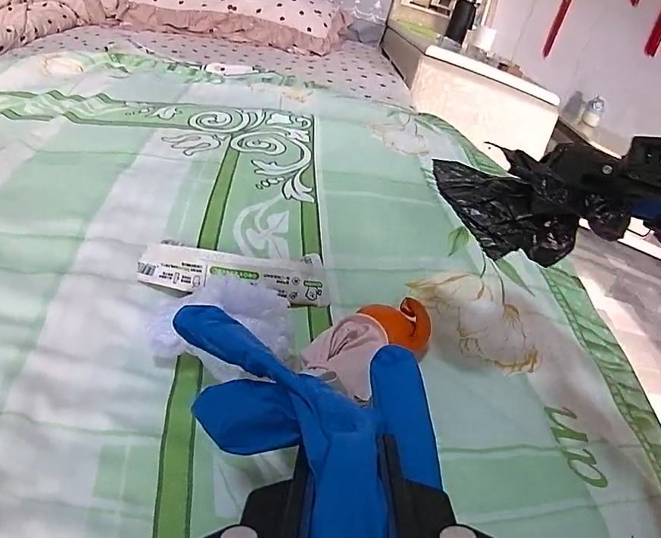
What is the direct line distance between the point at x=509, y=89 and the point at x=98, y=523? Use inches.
54
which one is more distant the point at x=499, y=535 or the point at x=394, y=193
point at x=394, y=193
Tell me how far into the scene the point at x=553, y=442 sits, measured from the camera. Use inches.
10
